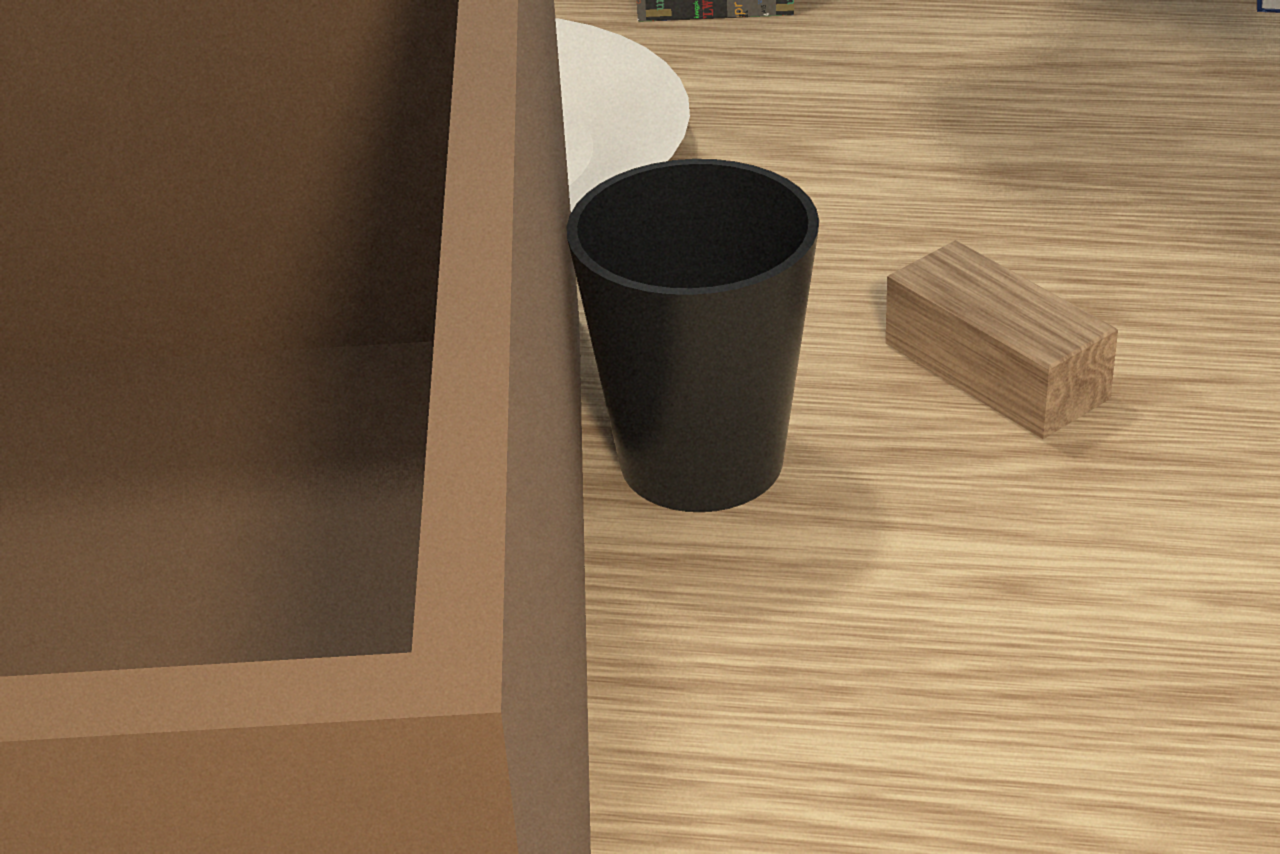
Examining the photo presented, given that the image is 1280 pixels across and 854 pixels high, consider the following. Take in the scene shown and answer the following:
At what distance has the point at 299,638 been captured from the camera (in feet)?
1.93

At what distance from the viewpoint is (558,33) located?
0.84m

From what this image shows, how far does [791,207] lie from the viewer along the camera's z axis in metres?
0.61

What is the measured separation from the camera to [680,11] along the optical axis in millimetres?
873

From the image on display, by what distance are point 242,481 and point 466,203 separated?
0.31 meters

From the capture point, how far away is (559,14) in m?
0.89

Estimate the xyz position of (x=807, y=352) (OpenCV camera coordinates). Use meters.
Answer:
(0.054, -0.024, 0.688)

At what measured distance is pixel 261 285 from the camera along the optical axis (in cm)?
68.2

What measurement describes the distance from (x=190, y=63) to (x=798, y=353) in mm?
200

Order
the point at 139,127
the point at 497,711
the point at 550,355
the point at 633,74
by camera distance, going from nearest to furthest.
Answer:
the point at 497,711
the point at 550,355
the point at 139,127
the point at 633,74

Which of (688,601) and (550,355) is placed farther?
(688,601)

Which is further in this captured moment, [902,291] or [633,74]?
[633,74]

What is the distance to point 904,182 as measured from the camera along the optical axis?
0.77 metres

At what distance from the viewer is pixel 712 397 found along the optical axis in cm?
59.4

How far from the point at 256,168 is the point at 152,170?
0.104ft

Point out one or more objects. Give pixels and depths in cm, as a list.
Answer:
- cup [696,346]: 58.0 cm

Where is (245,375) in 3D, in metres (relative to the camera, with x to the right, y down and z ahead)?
(-0.127, -0.017, 0.688)

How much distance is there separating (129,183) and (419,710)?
17.09 inches
